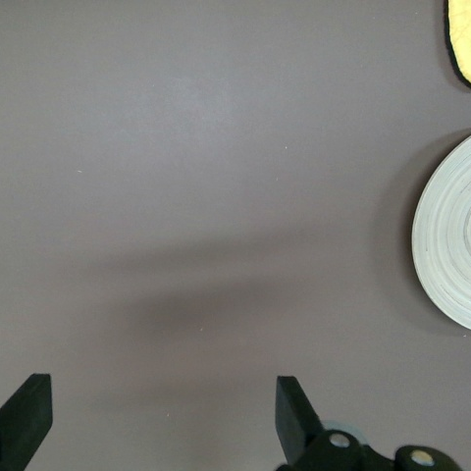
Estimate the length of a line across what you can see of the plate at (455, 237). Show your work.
Actual size ≈ 23.3 cm
Edges: (456, 148), (456, 320)
Size in the image = 320 - 148 = 172 px
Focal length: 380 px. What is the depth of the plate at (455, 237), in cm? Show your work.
Distance = focal length * actual size / size in the image = 380 * 23.3 / 172 = 51.5 cm
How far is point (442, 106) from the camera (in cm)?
49.5
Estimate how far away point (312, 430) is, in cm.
11.3
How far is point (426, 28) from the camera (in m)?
0.479
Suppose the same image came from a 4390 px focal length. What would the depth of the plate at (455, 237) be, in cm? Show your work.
Distance = focal length * actual size / size in the image = 4390 * 23.3 / 172 = 594.7 cm
